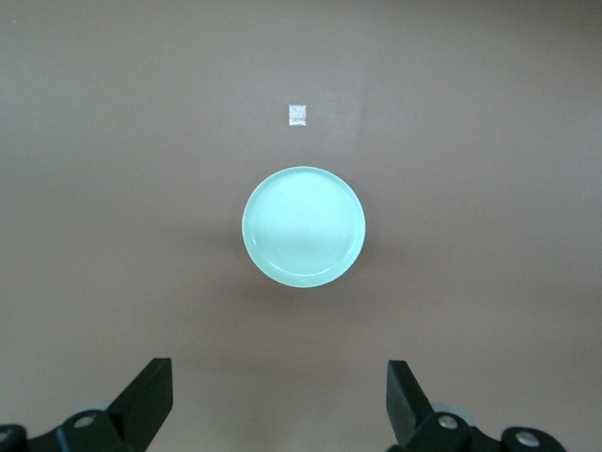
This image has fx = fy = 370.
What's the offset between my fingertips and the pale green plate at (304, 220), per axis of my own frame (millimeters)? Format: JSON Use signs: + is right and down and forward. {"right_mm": 10, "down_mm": -41, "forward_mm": 403}
